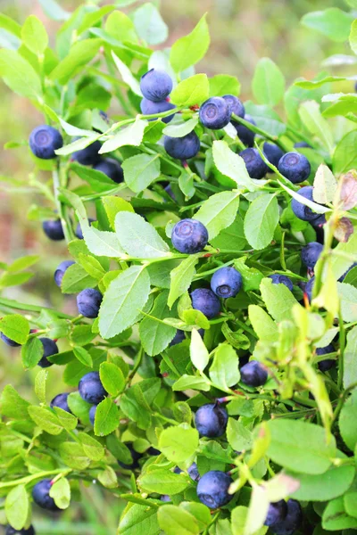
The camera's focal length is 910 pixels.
<question>Check if the green leaf located at (300,446) is closer to camera than the blueberry located at (189,236).</question>
<answer>Yes</answer>
<question>Depth of the surface at (193,234) from the viewer? Round it.</question>
<answer>0.20 m</answer>
<question>Depth to the surface at (151,148), please. Round it.</question>
<answer>0.24 m</answer>
<question>What's the z-distance of the surface at (86,443) from the camera? Round it.</question>
<answer>0.22 m</answer>
<question>I'd like to know the distance between the green leaf located at (300,446) and the blueberry located at (189,236). Round it.</question>
<answer>0.05 m</answer>
